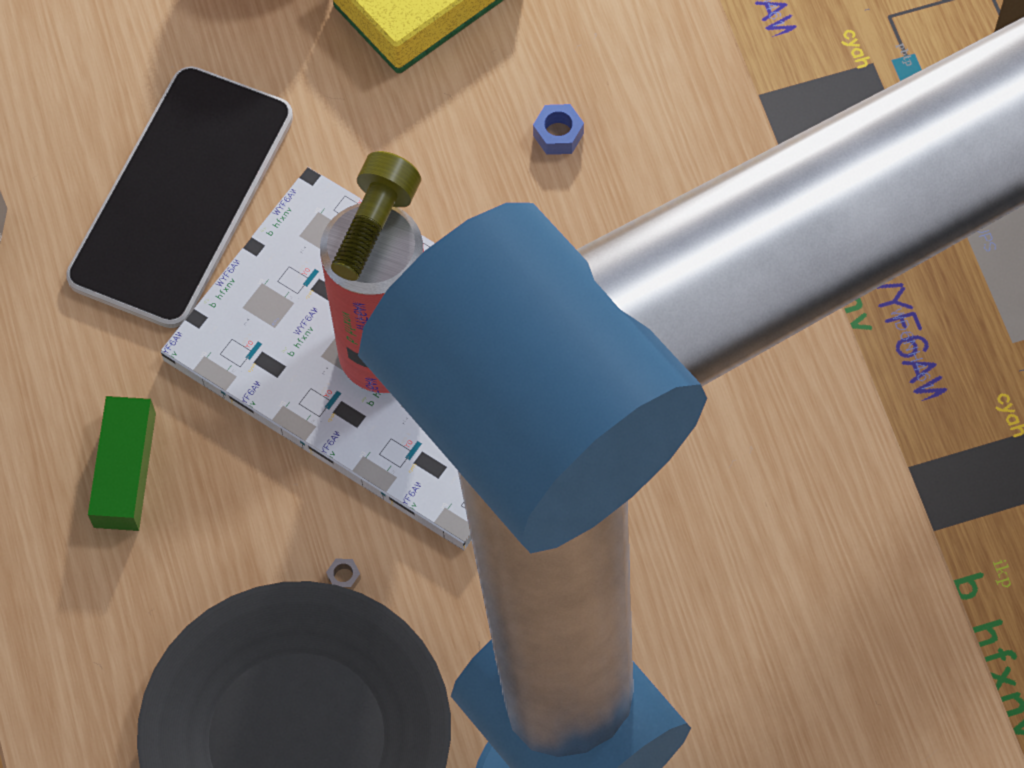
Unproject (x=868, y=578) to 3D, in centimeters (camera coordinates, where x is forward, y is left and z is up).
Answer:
(141.0, -19.3, -10.5)

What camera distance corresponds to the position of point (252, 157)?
1.511 m

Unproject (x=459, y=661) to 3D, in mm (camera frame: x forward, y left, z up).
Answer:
(1394, 28, -148)

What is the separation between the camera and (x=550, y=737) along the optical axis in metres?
1.134

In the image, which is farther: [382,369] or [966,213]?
[966,213]

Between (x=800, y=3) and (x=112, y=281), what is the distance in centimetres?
97.2

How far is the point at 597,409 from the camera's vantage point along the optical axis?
0.782 metres

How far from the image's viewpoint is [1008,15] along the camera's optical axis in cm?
210.2

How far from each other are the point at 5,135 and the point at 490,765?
485 mm

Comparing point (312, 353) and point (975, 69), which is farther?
point (312, 353)

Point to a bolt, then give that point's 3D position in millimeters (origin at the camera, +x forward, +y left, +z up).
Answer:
(382, 195), at (1318, 65, 95)

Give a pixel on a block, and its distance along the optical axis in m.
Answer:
(122, 463), 1.421 m

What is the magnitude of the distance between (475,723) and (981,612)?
3.070 feet

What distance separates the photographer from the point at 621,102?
153.2 centimetres

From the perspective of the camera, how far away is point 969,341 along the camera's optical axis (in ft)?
7.040

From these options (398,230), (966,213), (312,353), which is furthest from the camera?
(312,353)

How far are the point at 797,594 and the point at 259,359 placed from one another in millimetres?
324

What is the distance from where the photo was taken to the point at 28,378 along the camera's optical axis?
146.5 cm

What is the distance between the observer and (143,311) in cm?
147.2
